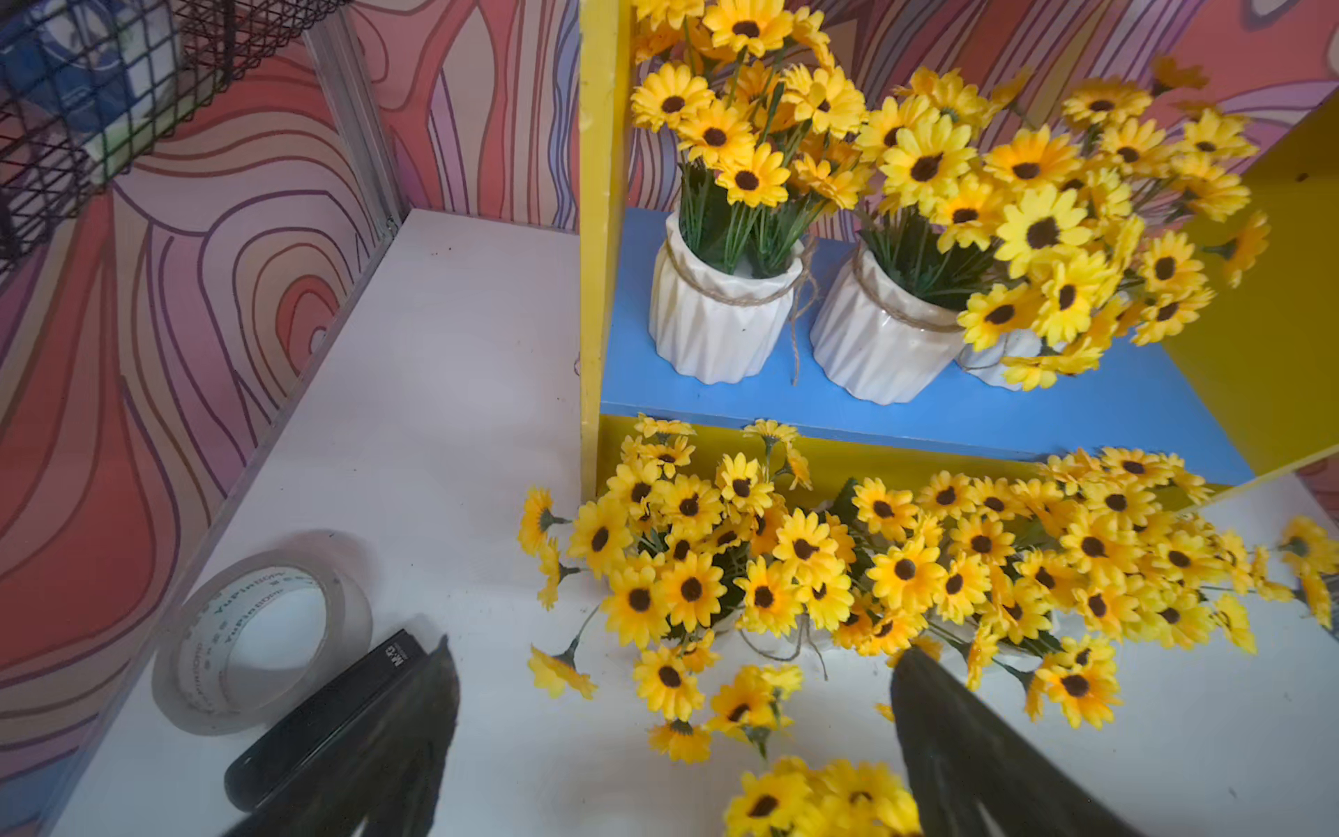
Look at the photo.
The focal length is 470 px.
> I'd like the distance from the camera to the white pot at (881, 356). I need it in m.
0.296
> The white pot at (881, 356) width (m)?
0.084
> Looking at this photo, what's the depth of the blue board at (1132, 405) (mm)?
369
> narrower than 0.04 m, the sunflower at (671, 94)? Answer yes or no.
Yes.
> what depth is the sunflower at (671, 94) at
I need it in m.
0.219
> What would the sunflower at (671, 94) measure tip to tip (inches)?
1.5
